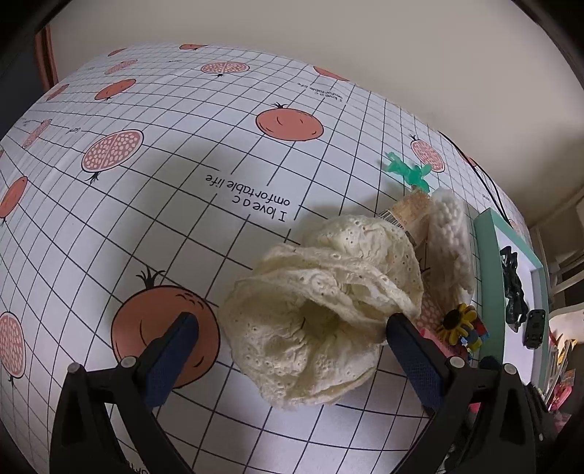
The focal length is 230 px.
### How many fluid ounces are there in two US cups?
16 fluid ounces

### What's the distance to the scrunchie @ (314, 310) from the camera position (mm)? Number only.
97

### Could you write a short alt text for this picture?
A gripper reaches over a cream scrunchie on a table covered with a fruit-patterned grid cloth.

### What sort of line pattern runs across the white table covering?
A grid of thin dark lines

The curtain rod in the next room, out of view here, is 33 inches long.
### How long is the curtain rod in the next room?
The curtain rod is 33 inches long.

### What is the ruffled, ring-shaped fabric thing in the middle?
A scrunchie

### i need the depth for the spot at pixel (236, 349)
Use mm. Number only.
96

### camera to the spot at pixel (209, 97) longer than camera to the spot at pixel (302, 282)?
Yes.

